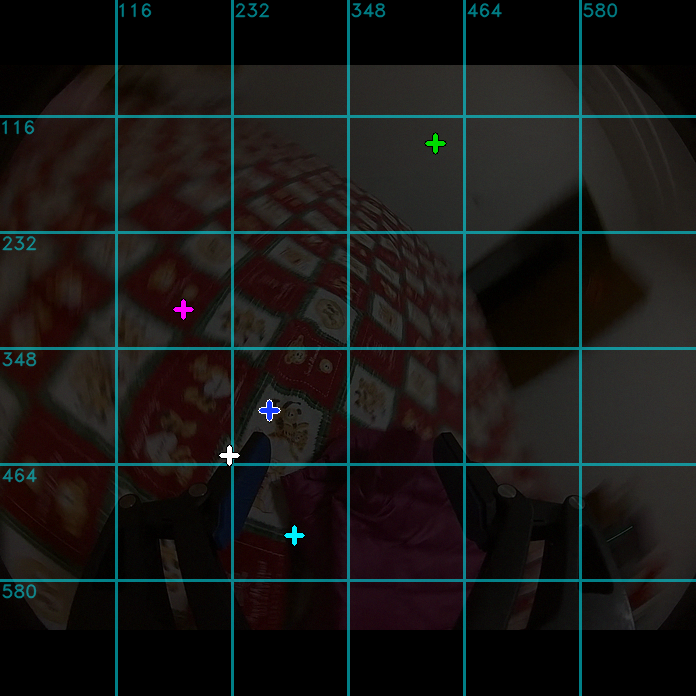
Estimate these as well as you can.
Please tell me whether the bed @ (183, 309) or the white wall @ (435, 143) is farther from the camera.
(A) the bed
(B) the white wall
B
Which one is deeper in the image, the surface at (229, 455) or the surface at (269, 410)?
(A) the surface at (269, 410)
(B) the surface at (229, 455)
A
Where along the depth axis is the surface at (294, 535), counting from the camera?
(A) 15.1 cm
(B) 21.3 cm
B
